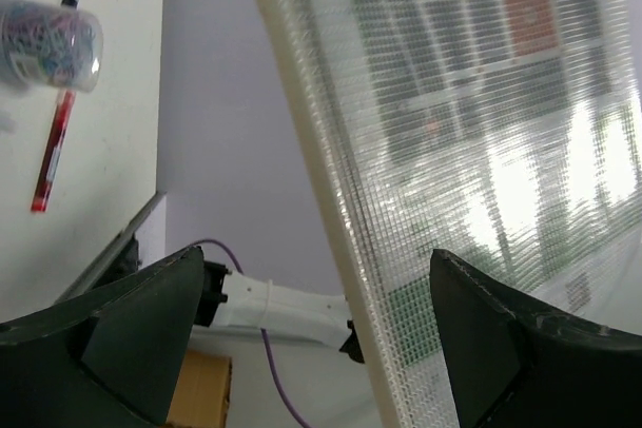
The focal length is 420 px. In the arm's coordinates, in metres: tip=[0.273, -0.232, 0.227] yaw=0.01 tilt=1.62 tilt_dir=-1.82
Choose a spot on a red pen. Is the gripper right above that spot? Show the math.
Red pen: pixel (45, 177)
Going straight down, the gripper lands at: (314, 257)
Offset right in the picture ≈ -0.215 m
Offset up in the picture ≈ -0.126 m, ignoring height (the point only appears above the landing spot because of the viewpoint)
Picture right, in the arm's axes = (cos(yaw), sin(yaw)) = (cos(0.01), sin(0.01)) = (1.000, 0.010)
Picture up, in the arm's axes = (-sin(yaw), cos(yaw)) = (-0.010, 1.000)
Move = offset right · picture right + offset up · picture up = -0.215 · (1.000, 0.010) + (-0.126) · (-0.010, 1.000) = (-0.214, -0.128) m
Target = tip + move = (0.273, -0.232) + (-0.214, -0.128) = (0.059, -0.360) m
Distance to move = √((-0.214)² + (-0.128)²) = 0.249 m
Lined up (within 0.02 m)? 0.249 ≥ 0.02, so no
